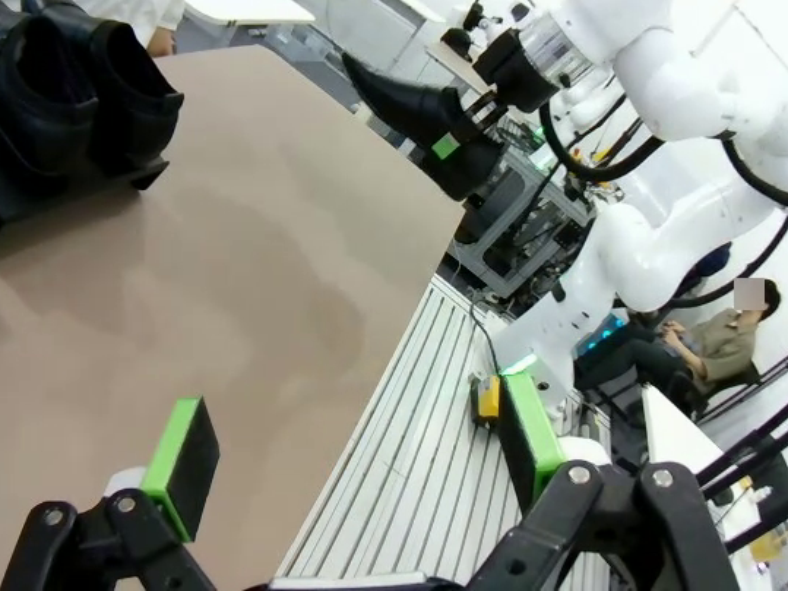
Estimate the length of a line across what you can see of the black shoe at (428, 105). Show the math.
Real size ≈ 8.8 cm
Endpoints: (399, 131), (449, 88)
Apparent size = sqrt((449 - 399)^2 + (131 - 88)^2) = 66 px
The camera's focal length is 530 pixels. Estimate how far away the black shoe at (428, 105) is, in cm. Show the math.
Depth = focal length * real size / apparent size = 530 * 8.8 / 66 = 70.7 cm
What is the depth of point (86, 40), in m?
0.43
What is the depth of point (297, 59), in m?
4.05
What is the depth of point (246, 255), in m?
0.63
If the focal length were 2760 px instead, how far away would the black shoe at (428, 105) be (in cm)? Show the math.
Depth = focal length * real size / apparent size = 2760 * 8.8 / 66 = 368.0 cm
